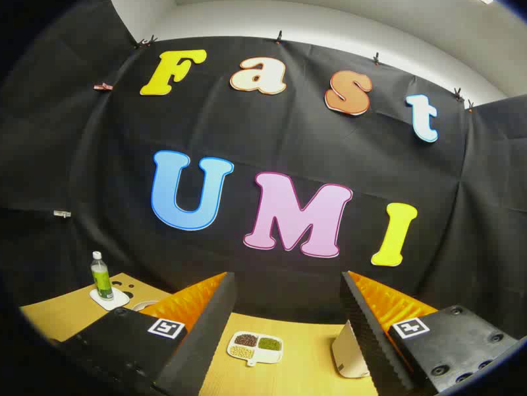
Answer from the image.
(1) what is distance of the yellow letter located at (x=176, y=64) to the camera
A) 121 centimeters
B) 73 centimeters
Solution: B)
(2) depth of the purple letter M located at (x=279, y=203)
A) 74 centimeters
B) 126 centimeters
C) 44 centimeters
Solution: A)
